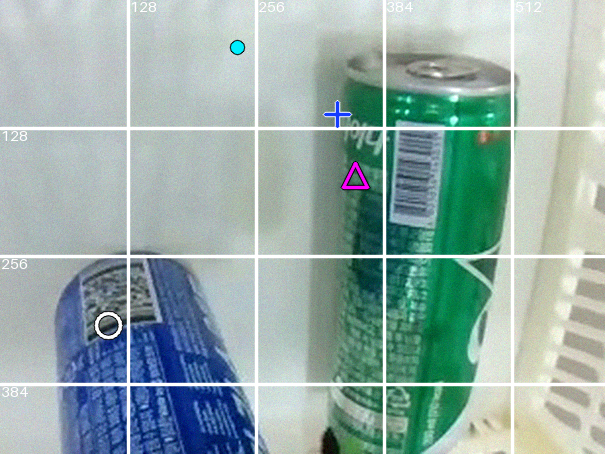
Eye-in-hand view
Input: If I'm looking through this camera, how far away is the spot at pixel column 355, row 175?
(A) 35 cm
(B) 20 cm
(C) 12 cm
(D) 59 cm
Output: B
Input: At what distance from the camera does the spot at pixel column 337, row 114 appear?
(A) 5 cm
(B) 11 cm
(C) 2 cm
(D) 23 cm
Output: D
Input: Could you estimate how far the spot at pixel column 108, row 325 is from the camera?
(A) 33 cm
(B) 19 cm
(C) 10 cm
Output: B
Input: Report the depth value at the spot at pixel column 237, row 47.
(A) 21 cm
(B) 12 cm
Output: A
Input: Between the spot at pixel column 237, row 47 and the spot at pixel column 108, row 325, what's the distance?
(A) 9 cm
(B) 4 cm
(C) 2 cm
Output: A
